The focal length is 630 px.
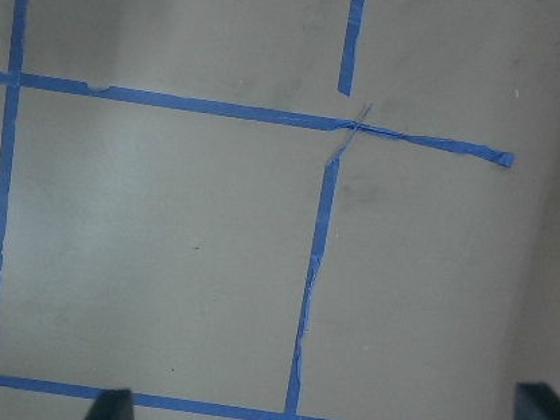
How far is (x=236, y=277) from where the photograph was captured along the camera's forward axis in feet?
1.58

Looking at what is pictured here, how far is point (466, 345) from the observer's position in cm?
49.7

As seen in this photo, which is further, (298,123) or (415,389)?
(415,389)

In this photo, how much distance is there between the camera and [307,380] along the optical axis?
1.638ft

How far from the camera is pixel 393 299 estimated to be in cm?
48.8

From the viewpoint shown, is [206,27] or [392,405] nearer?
[206,27]

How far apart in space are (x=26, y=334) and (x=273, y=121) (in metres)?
0.25

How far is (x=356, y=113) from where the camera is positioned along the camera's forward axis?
18.17 inches

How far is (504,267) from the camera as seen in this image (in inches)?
19.12

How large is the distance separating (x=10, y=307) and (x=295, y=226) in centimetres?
22.9

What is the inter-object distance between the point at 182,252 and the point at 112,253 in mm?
53

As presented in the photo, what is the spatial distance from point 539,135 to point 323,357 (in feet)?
0.77

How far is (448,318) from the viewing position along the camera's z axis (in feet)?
1.61

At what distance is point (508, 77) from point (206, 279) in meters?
0.27

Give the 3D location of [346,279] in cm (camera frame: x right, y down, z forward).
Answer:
(5.1, 5.3, 48.5)

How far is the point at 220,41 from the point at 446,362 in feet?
0.99

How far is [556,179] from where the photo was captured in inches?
18.65

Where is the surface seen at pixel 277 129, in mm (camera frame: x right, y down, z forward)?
(-2, -60, 463)

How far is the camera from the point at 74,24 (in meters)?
0.45

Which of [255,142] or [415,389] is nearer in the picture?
[255,142]

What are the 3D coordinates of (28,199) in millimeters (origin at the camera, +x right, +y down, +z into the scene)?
(-189, -8, 468)
